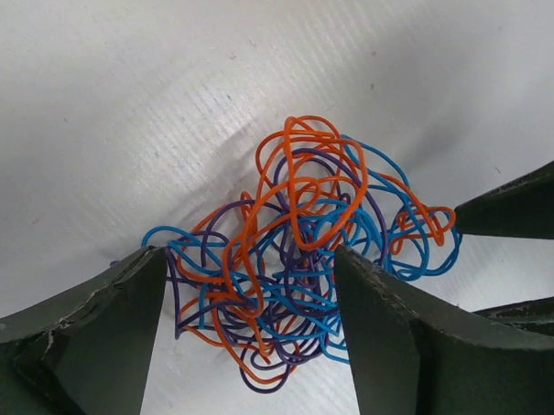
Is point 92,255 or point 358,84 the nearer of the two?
point 92,255

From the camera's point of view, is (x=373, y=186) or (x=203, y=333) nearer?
(x=203, y=333)

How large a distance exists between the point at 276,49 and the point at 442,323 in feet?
0.480

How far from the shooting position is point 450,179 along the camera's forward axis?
23.4 centimetres

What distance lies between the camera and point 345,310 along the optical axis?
0.437 ft

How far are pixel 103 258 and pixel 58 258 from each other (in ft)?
0.056

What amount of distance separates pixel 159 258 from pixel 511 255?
0.744ft

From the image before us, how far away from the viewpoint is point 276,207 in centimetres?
18.6

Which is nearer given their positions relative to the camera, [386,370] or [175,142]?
[386,370]

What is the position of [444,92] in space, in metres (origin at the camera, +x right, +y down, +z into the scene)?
(0.093, -0.064, 0.227)

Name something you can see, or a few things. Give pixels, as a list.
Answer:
- cables (298,249)

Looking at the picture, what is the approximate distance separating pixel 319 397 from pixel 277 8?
0.643ft

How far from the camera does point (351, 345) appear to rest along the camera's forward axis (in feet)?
0.413

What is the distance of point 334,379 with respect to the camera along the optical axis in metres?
0.214

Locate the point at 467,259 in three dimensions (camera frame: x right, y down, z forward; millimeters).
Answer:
(114, 31, 246)

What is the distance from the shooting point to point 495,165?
24.8cm

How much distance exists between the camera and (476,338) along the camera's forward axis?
0.066 metres

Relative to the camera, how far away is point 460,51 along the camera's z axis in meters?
0.229
